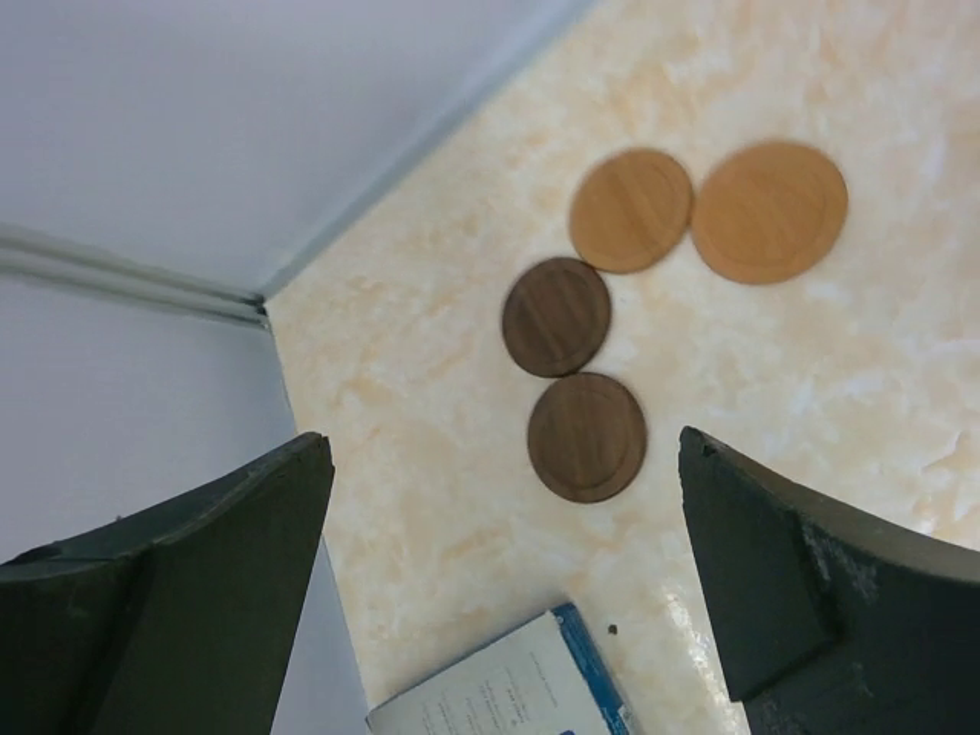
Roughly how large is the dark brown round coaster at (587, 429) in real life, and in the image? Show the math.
Actual size ≈ 8.8 cm
Edges: (588, 374), (588, 503)
Size in the image = 503 - 374 = 129 px
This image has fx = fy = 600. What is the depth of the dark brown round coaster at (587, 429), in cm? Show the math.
Distance from the camera = focal length · actual size / size in the image = 600 · 8.8 / 129 = 40.9 cm
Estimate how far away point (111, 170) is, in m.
0.484
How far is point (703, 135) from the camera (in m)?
0.401
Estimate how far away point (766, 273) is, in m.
0.363
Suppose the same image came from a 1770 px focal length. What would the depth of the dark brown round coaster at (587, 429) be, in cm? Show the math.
Distance from the camera = focal length · actual size / size in the image = 1770 · 8.8 / 129 = 120.7 cm
